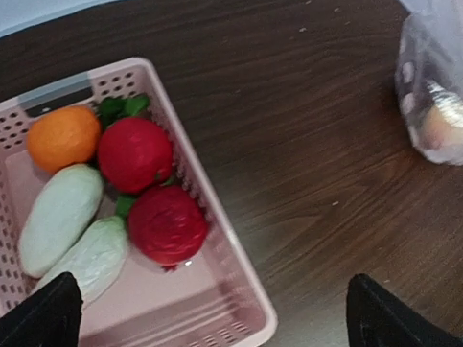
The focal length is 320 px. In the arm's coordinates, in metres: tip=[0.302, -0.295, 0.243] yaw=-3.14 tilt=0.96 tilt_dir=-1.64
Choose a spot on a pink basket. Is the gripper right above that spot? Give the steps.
Pink basket: pixel (212, 216)
Spot straight below the gripper: (188, 299)
Offset right in the image ~ 0.015 m
Offset up in the image ~ 0.073 m
Image right, in the arm's axes = (cos(yaw), sin(yaw)) = (cos(-3.14), sin(-3.14)) = (-1.000, -0.002)
Image up, in the arm's axes = (-sin(yaw), cos(yaw)) = (0.002, -1.000)
Move = offset right * image right + offset up * image up = 0.015 * (-1.000, -0.002) + 0.073 * (0.002, -1.000) = (-0.015, -0.073) m
Target = tip + move = (0.302, -0.295) + (-0.015, -0.073) = (0.287, -0.368) m
Length of the move = sqrt((-0.015)**2 + (-0.073)**2) = 0.075 m
Lined up (within 0.02 m)? 0.075 >= 0.02, so no
